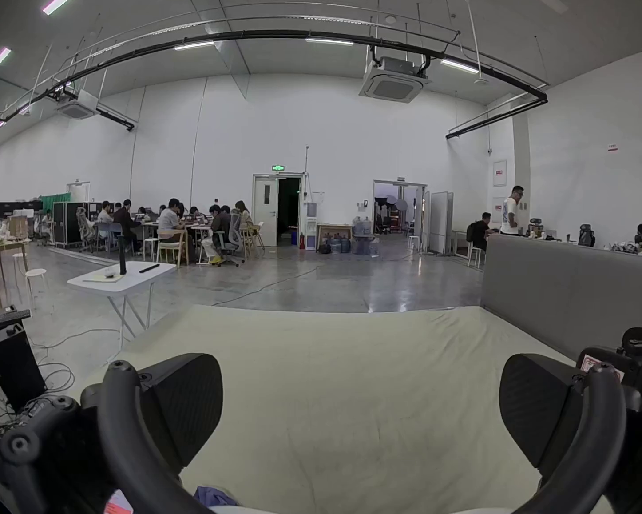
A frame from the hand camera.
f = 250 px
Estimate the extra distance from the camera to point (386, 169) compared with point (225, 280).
Approx. 3.13 m
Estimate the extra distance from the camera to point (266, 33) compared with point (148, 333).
Approx. 1.58 m
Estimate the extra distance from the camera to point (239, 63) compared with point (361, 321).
Approx. 3.80 m
